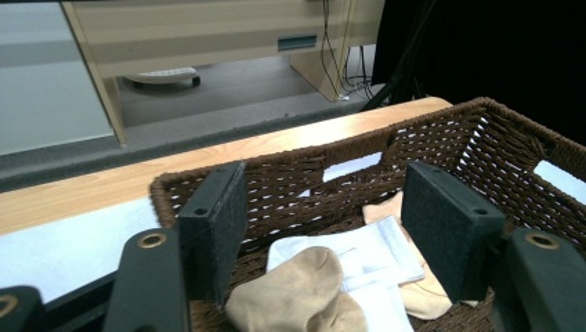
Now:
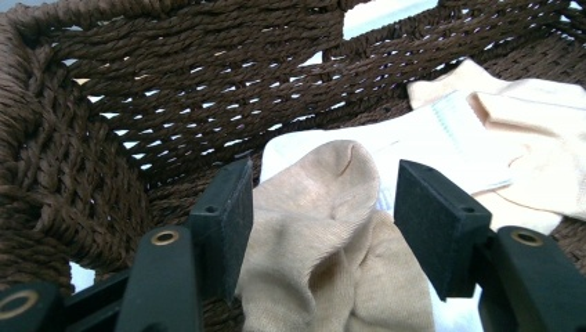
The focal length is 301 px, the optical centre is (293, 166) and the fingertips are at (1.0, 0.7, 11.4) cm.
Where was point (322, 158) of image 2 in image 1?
[308, 257]
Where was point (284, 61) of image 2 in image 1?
[287, 195]
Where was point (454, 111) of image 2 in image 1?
[390, 228]
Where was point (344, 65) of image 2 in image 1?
[323, 197]
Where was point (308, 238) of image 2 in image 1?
[305, 304]
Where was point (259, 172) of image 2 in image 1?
[265, 263]
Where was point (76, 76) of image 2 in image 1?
[176, 203]
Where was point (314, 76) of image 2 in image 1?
[304, 203]
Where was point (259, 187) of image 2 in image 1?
[267, 274]
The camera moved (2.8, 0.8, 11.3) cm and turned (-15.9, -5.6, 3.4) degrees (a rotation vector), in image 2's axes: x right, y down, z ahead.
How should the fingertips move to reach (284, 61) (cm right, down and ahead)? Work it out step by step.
In image 1: (287, 195)
Lens distortion: small
Without the rotation = (287, 195) rotated by (15.9, 5.6, -3.4) degrees = (316, 110)
Shift in y = 110 - 61 = 49 px
Pixels from centre = 110 - 166 = -56 px
Depth = (focal length * move down - pixels from centre * move ahead) / shift = (301 * 0.8 - (-56) * 11.3) / 49 = (240.8 - (-632.8)) / 49 = 873.6 / 49 = 17.8 cm
Right of the camera = (x - centre x) * depth / focal length = (284 - 293) * 17.8 / 301 = -0.5 cm
Down from the camera = (y - centre y) * depth / focal length = (61 - 166) * 17.8 / 301 = -6.2 cm
From the fingertips = (right, down, depth) - fingertips = (-0.5, -6.2, 17.8) - (1.0, 0.7, 11.4) = (-1.5, -6.9, 6.4) cm
Between the fingers? no
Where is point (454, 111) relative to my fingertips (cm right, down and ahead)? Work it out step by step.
In image 1: (390, 228)
Lens distortion: small
Without the rotation = (390, 228) rotated by (15.9, 5.6, -3.4) degrees = (423, 137)
Shift in x = 423 - 454 = -31 px
Pixels from centre = 423 - 293 = 130 px
Depth = (focal length * move right - pixels from centre * move ahead) / shift = (301 * 2.8 - 130 * 11.3) / (-31) = (842.8 - 1469) / (-31) = -626.2 / (-31) = 20.2 cm
Right of the camera = (x - centre x) * depth / focal length = (454 - 293) * 20.2 / 301 = 10.8 cm
Down from the camera = (y - centre y) * depth / focal length = (111 - 166) * 20.2 / 301 = -3.7 cm
From the fingertips = (right, down, depth) - fingertips = (10.8, -3.7, 20.2) - (1.0, 0.7, 11.4) = (9.8, -4.4, 8.8) cm
Between the fingers? no
